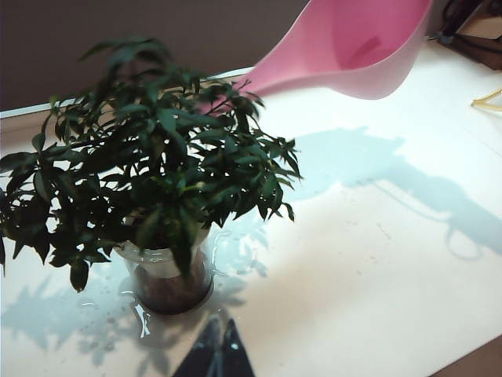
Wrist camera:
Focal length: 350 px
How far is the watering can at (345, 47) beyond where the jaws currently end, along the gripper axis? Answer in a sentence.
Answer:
For the fingertips to be even with the watering can at (345, 47), the arm must advance 15.7 inches.
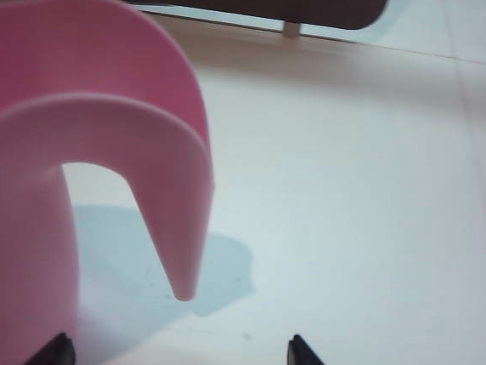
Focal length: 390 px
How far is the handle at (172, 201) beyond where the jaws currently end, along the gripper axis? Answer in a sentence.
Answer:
For the fingertips to be even with the handle at (172, 201), the arm must advance 2.6 inches.
